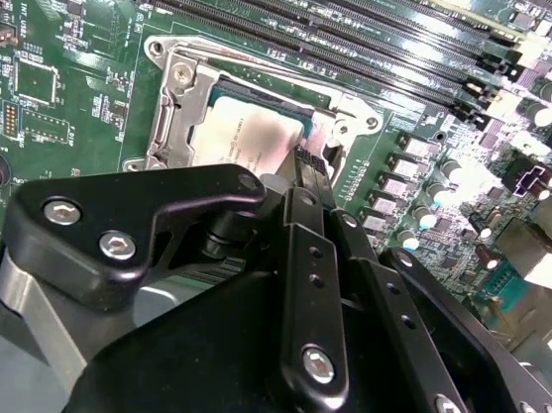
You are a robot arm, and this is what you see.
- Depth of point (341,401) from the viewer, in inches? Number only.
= 2.4
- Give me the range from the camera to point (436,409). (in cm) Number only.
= 6.6
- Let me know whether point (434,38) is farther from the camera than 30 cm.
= no
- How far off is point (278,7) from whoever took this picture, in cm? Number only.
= 14.3
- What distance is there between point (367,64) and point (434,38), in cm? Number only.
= 2.7
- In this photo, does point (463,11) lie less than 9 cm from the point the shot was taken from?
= no
